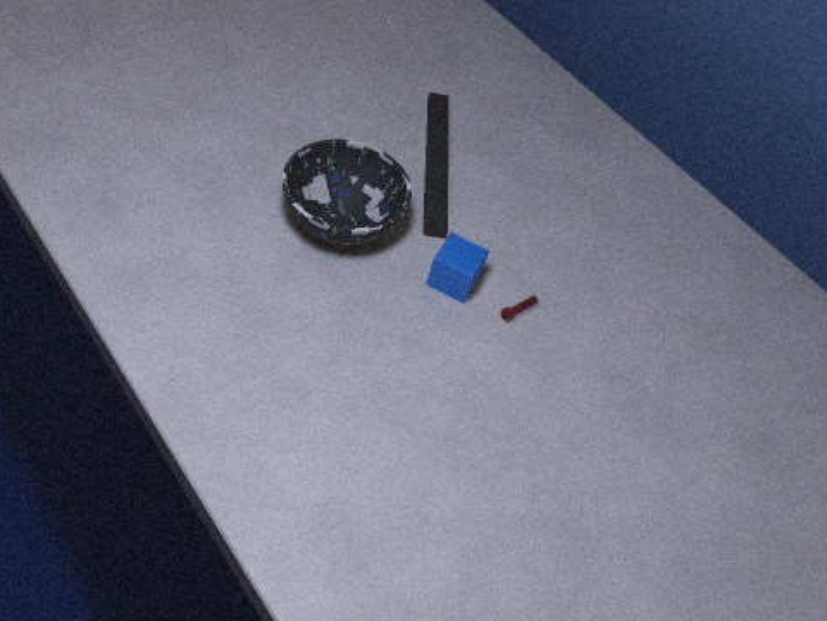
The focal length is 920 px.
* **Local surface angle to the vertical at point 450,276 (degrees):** 1 deg
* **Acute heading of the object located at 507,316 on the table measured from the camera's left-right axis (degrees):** 38 deg
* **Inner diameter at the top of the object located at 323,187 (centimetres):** 11.1 cm
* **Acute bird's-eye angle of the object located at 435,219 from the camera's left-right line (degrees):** 88 deg
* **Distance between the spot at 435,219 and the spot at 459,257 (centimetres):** 8.0 cm
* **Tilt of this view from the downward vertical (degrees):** 40 deg
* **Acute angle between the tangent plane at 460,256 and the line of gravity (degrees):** 90 deg
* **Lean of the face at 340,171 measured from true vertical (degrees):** 35 deg
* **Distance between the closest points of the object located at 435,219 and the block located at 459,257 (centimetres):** 2.7 cm
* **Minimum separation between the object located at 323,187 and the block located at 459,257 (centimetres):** 4.4 cm
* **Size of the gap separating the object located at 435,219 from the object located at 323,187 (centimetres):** 3.7 cm
